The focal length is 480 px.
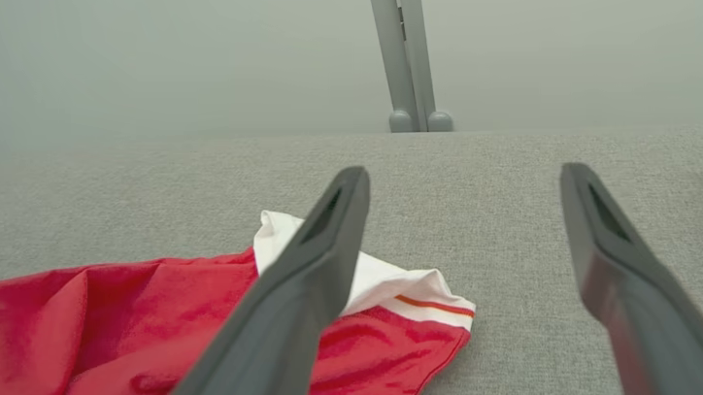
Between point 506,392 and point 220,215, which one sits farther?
point 220,215

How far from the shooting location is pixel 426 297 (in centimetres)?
27.5

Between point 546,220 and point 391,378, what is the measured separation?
158 millimetres

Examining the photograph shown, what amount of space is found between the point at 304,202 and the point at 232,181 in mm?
90

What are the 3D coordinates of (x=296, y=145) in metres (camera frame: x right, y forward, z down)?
(-0.055, 0.508, -0.054)

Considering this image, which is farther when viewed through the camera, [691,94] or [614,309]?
[691,94]

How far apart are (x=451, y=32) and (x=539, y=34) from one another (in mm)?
130

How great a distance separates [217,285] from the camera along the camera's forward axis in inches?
12.96

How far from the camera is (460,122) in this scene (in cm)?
77.1

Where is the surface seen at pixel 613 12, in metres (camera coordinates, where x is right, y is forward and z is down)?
(0.356, 0.585, -0.253)

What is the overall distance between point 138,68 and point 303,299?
940 mm

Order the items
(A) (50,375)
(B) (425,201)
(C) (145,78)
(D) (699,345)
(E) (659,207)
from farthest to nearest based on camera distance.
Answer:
(C) (145,78) → (B) (425,201) → (E) (659,207) → (A) (50,375) → (D) (699,345)

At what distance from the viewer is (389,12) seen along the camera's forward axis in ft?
2.315

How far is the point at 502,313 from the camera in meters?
0.276

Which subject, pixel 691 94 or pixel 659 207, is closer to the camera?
pixel 659 207

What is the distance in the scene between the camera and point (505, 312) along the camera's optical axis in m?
0.276

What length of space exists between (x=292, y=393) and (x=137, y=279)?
0.304 m

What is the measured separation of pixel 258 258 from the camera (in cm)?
32.5

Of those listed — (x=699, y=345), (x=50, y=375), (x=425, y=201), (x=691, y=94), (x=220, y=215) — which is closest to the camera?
(x=699, y=345)

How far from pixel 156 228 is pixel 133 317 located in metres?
0.102

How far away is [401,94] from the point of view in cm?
78.5

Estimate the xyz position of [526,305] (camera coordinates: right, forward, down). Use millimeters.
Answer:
(102, 275, 64)

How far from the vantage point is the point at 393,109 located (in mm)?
807
